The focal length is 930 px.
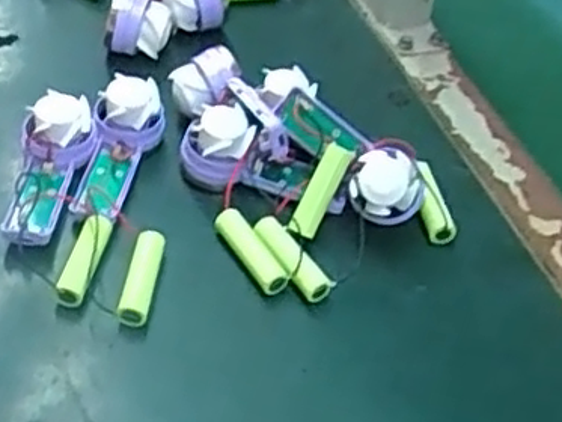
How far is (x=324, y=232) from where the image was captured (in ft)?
1.643

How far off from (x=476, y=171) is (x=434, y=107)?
0.188 feet

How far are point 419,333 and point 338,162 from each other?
99 millimetres

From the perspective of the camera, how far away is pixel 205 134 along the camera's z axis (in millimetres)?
493

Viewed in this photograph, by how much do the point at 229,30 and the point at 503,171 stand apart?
0.214 m

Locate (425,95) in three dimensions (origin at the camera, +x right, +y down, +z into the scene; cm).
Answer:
(9.3, -7.4, 59.9)

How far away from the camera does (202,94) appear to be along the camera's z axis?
1.763 feet

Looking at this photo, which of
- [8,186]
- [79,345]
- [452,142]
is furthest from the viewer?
[452,142]

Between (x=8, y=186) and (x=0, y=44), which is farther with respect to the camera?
(x=0, y=44)

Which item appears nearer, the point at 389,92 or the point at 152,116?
the point at 152,116

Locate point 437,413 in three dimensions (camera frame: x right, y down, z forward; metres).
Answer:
(0.070, 0.091, 0.426)

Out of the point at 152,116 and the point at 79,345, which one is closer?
the point at 79,345

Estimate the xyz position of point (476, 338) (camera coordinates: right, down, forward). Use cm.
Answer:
(9.5, 6.1, 45.9)

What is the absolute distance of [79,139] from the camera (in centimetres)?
50.0

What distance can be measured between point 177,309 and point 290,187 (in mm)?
102

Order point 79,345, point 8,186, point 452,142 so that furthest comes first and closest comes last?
point 452,142, point 8,186, point 79,345

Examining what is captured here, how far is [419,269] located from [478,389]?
80mm

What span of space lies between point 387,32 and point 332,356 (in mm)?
278

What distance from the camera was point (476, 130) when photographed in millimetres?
575

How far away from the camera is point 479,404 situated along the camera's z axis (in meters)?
0.432

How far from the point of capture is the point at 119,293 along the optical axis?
44.9cm

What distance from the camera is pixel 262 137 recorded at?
495 mm

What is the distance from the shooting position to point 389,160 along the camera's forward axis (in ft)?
1.584
